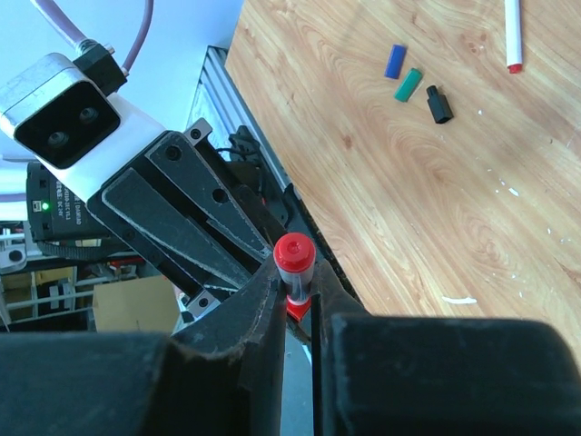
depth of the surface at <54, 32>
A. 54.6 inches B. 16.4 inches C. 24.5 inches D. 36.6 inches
C.
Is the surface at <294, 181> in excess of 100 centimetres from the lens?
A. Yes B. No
B.
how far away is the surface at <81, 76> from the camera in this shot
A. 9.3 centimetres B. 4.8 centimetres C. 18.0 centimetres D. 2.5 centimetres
C.
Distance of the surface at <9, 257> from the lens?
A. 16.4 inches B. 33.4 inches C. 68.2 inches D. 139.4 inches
B.
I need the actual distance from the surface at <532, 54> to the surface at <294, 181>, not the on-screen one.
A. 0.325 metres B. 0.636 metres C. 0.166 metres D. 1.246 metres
A.
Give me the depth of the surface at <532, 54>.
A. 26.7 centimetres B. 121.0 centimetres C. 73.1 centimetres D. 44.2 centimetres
A.
